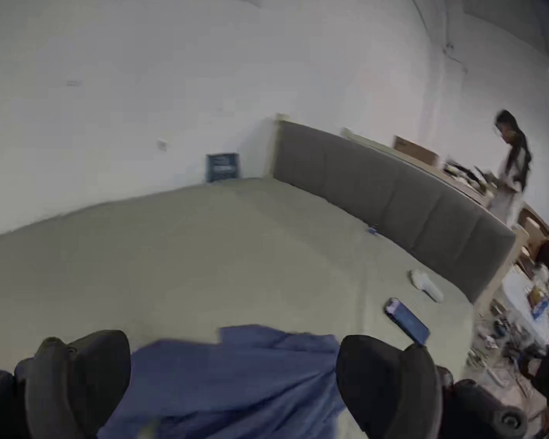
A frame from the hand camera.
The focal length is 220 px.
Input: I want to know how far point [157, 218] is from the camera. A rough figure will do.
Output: ~653 mm
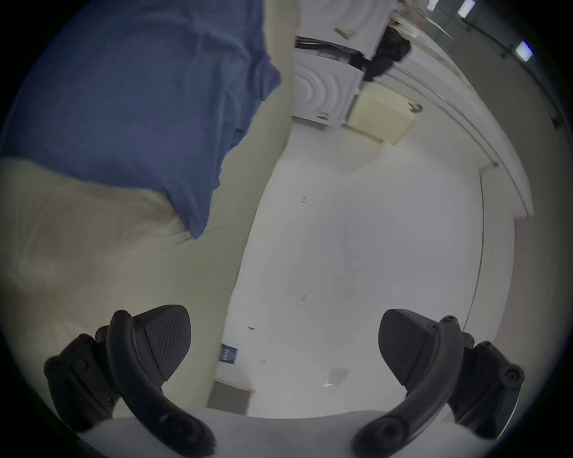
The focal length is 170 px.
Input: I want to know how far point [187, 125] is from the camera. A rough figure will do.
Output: ~215 mm
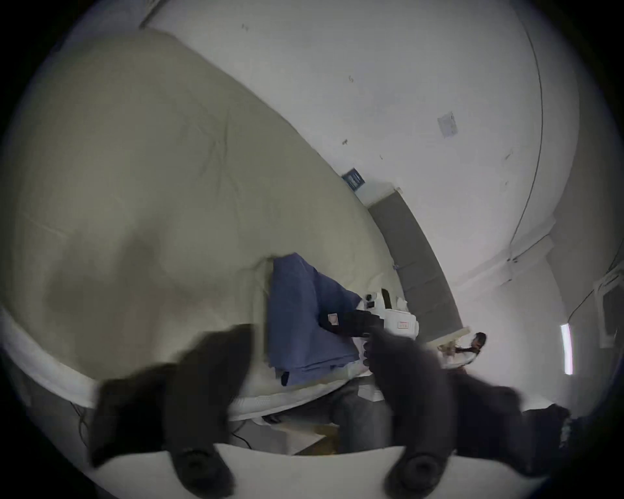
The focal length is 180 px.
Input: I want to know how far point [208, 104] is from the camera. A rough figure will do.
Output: ~320 mm
